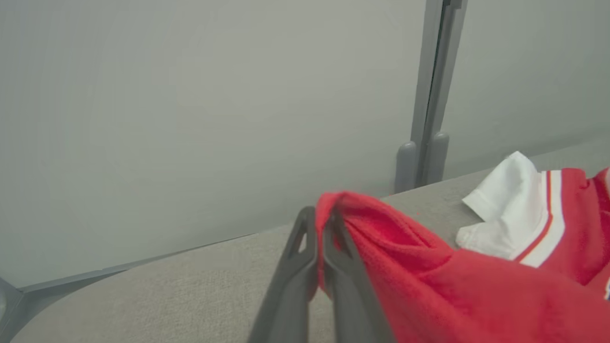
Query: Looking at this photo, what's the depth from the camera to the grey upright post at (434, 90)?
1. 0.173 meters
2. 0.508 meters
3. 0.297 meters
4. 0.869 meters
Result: 2. 0.508 meters
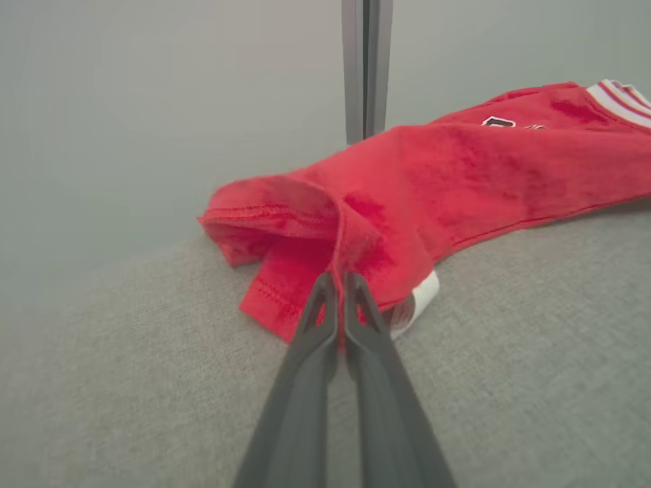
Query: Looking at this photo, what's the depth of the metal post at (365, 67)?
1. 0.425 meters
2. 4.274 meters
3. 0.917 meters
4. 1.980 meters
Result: 1. 0.425 meters
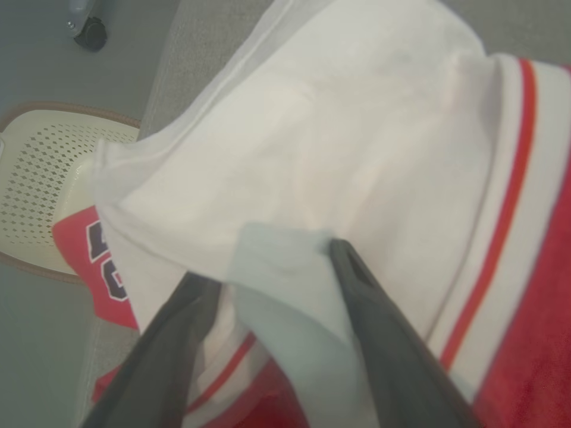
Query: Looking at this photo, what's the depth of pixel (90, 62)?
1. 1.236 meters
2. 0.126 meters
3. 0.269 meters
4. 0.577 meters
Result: 4. 0.577 meters
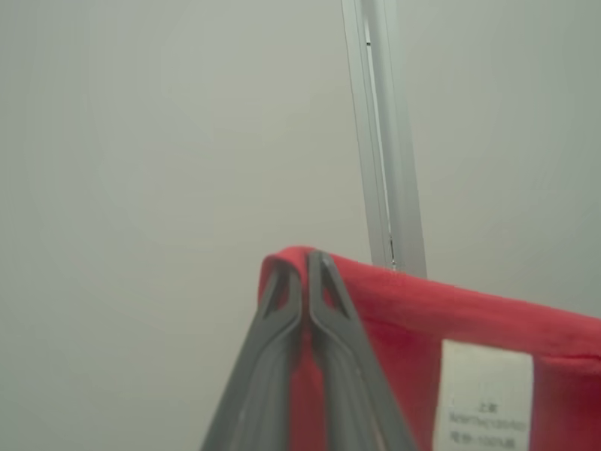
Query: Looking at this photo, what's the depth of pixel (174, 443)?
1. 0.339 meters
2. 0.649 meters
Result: 1. 0.339 meters
